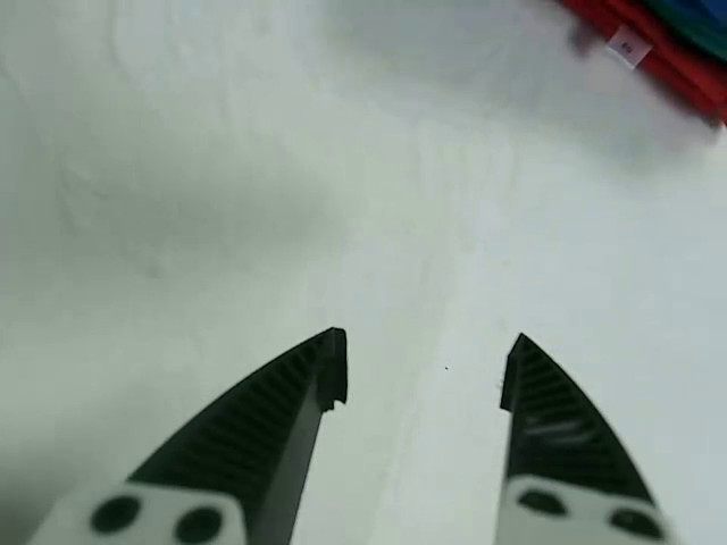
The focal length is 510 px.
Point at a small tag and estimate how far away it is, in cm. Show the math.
Pixel: (627, 48)
Edge pixels: (613, 35), (642, 59)
Size in the image = sqrt((642 - 613)**2 + (59 - 35)**2) = 38 px
Real size ~ 1.4 cm
Depth = focal length * real size / size in the image = 510 * 1.4 / 38 = 18.8 cm
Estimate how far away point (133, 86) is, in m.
0.170
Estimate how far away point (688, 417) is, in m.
0.226
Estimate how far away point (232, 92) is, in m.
0.178
